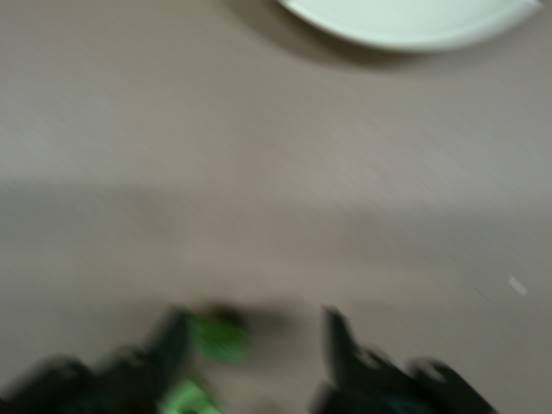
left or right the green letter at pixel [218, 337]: left
